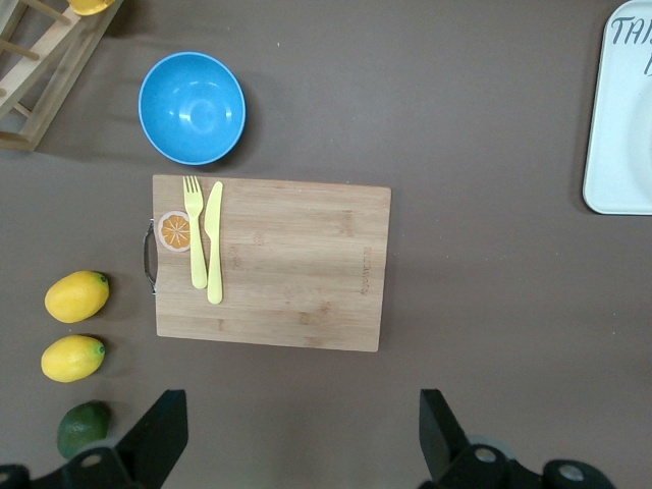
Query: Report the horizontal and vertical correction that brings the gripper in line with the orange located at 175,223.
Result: 20.1 cm left, then 6.4 cm up.
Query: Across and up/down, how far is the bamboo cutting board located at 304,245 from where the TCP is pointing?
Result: 2.5 cm left, then 3.4 cm up.
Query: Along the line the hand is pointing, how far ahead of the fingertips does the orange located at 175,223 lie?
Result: 38.3 cm.
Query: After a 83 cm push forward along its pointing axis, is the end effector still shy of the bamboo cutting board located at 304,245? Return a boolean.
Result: False
